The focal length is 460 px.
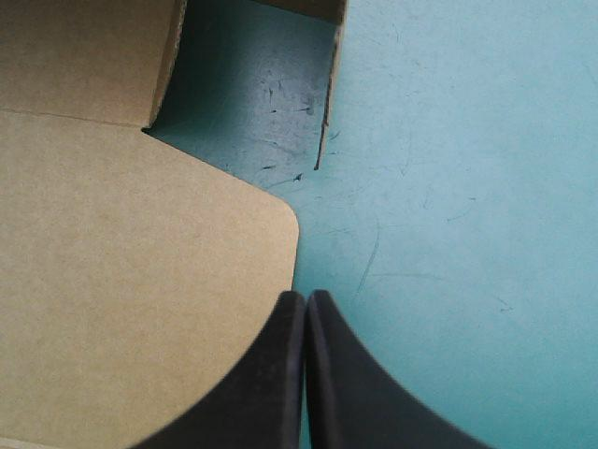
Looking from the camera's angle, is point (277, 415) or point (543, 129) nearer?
point (277, 415)

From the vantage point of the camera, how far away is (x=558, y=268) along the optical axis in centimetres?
26.2

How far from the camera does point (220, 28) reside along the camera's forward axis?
280 mm

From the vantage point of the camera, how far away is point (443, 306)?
10.20 inches

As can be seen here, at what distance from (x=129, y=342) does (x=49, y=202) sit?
0.086 m

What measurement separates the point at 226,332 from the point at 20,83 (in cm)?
17.8

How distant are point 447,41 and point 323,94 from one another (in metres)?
0.081

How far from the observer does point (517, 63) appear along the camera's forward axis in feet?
0.911

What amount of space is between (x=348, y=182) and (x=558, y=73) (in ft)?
0.463

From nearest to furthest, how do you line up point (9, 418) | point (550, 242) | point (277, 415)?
point (277, 415)
point (9, 418)
point (550, 242)

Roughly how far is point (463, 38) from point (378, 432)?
268 mm

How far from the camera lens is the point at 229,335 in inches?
9.81

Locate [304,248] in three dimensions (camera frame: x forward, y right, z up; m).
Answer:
(0.263, 0.003, -0.026)

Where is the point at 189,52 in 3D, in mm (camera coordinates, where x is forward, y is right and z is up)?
(278, -65, 90)

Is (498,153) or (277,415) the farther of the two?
(498,153)

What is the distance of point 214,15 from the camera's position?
0.281 m

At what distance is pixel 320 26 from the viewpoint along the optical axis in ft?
0.920

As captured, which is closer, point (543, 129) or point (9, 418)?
point (9, 418)

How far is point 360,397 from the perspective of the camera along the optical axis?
0.073 metres

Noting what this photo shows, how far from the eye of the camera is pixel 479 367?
25.5 cm

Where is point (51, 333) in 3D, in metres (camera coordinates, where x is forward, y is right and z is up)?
(0.238, -0.126, -0.067)

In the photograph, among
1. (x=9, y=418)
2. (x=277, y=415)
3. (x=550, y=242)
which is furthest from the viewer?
(x=550, y=242)

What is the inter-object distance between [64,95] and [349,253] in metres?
0.183
